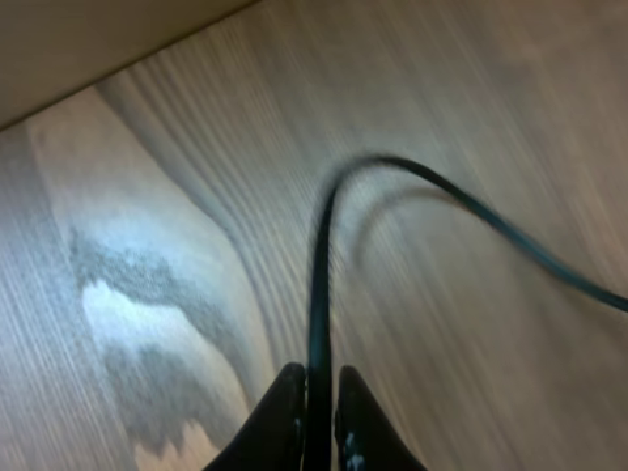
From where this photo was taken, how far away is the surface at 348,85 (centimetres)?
That's 23.6 cm.
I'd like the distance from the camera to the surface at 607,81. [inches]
I'd say 8.4 in.
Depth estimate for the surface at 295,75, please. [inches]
9.5 in or so.
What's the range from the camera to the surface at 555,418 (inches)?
That's 8.0 in.
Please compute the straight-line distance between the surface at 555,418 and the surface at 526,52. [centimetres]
~18.8 cm
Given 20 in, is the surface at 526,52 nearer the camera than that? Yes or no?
yes
